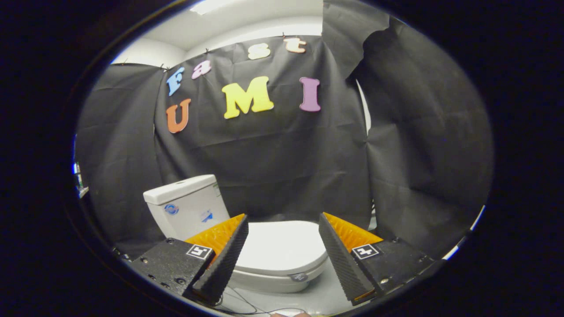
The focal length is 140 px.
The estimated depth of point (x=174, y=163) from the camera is 1058 mm.
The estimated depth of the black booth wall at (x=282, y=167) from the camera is 1090 mm.
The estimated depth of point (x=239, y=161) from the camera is 1078 mm.
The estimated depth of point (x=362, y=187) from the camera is 954 mm.
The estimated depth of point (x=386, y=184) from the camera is 680 mm.
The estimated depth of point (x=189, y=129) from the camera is 1026 mm.
